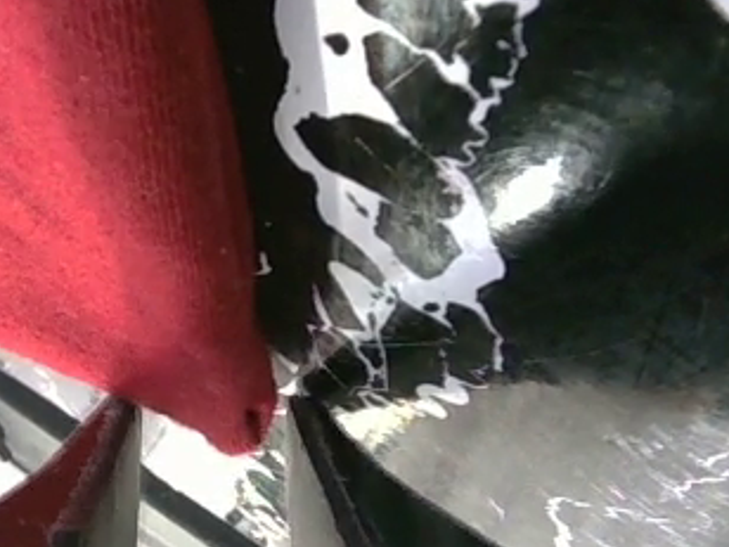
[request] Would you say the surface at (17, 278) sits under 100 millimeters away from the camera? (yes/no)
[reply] No
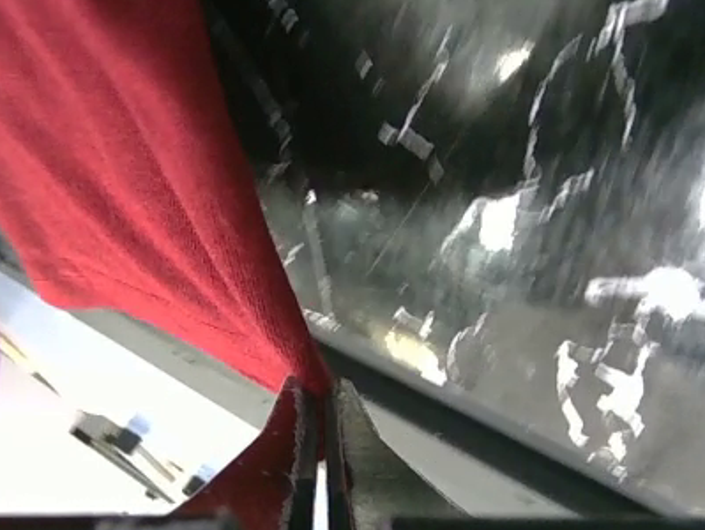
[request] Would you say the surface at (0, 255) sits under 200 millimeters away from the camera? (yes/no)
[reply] No
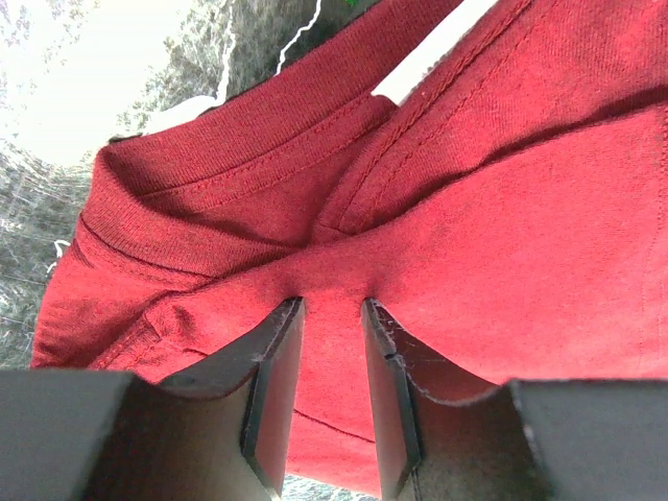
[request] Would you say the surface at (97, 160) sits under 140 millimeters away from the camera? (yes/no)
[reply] Yes
